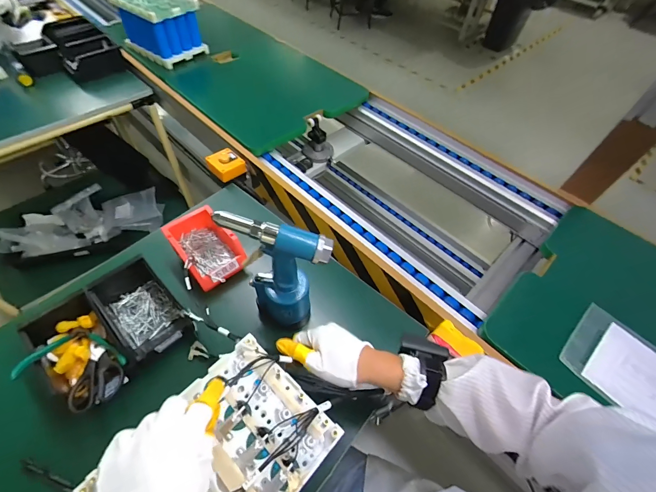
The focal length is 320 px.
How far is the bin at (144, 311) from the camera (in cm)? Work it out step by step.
Endpoints: (109, 275), (166, 348)
Actual span: about 17.2 cm
Span in the image = sqrt((166 - 109)^2 + (348 - 275)^2) = 93 px
Depth = focal length * actual span / span in the image = 320 * 17.2 / 93 = 59.2 cm
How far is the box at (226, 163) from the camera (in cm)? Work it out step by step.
Endpoints: (211, 172), (242, 158)
Actual span: about 9.1 cm
Span in the image = sqrt((242 - 211)^2 + (172 - 158)^2) = 34 px
Depth = focal length * actual span / span in the image = 320 * 9.1 / 34 = 85.6 cm
